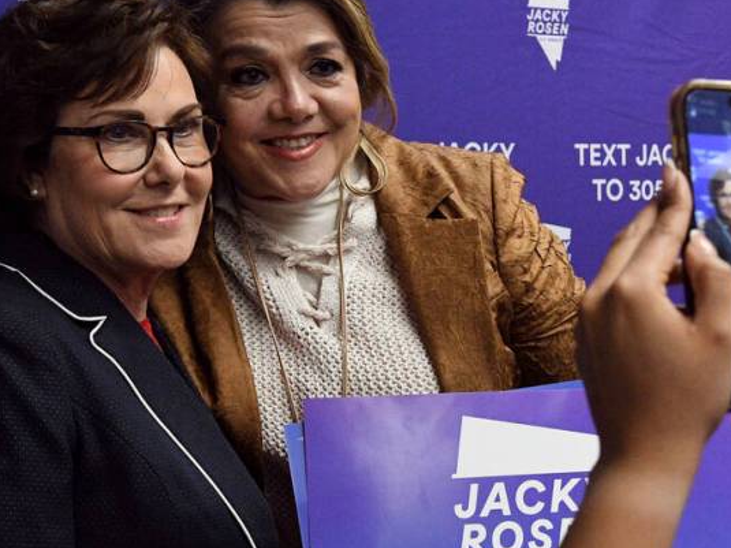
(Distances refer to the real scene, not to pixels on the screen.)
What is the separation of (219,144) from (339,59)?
0.69ft

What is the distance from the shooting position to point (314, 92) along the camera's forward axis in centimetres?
183

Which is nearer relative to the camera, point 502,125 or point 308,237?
point 308,237

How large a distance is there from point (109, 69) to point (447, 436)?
2.13 feet

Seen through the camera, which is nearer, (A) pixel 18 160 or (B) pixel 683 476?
(B) pixel 683 476

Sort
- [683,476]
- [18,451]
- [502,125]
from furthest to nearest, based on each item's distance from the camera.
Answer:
[502,125] → [18,451] → [683,476]

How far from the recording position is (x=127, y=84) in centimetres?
161

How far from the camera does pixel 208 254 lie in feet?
5.95

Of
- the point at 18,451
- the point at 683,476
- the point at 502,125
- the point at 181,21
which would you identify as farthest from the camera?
the point at 502,125

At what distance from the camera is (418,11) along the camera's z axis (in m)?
2.49

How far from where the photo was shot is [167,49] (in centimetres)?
166

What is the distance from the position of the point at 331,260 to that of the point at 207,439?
385 mm

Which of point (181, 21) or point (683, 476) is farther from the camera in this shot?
point (181, 21)

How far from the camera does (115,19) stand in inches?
63.3

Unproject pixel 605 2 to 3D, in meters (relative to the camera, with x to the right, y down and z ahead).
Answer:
(0.51, -0.57, 2.71)

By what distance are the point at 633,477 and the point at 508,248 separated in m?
1.20

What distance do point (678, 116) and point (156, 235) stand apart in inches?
30.0

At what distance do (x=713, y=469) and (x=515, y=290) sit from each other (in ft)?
1.30

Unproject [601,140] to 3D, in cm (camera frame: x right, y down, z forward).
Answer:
(50, -28, 271)

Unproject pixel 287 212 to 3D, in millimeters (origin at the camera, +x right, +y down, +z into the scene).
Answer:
(-112, -89, 1865)

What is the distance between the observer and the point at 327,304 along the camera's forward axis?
1.83 m

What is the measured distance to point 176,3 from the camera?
5.71 feet

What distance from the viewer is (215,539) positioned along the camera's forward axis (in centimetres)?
150
